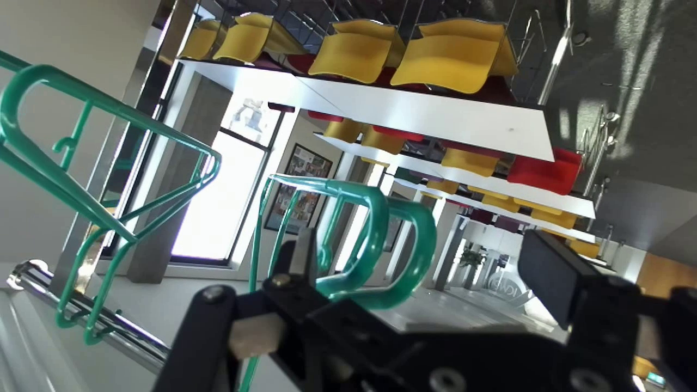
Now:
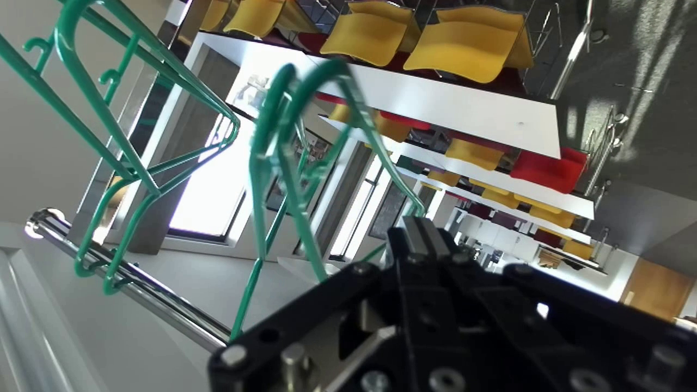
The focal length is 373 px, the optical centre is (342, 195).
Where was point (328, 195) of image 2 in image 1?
[329, 210]
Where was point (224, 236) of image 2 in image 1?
[227, 260]
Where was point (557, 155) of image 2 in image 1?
[551, 159]
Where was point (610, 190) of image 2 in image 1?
[610, 187]
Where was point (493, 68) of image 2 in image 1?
[478, 78]
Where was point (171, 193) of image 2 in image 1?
[172, 220]
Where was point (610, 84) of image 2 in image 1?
[598, 84]
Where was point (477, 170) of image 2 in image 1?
[474, 177]
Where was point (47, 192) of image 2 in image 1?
[48, 228]
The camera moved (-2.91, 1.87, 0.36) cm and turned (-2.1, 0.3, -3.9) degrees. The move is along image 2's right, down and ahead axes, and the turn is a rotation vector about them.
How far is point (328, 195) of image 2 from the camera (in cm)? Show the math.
Same point in image 1: (329, 210)
Lens distortion: small
Without the rotation = (329, 210) rotated by (2.1, -0.3, 3.9) degrees = (327, 195)
Disparity in x = 327 - 328 = -1 px, too small to triangulate
Depth ≈ 632.4 cm
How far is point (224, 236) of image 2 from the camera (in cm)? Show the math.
Same point in image 1: (227, 260)
Lens distortion: small
Without the rotation = (227, 260) rotated by (2.1, -0.3, 3.9) degrees = (222, 238)
Disparity in x = 222 - 224 = -2 px, too small to triangulate
Depth ≈ 520.2 cm
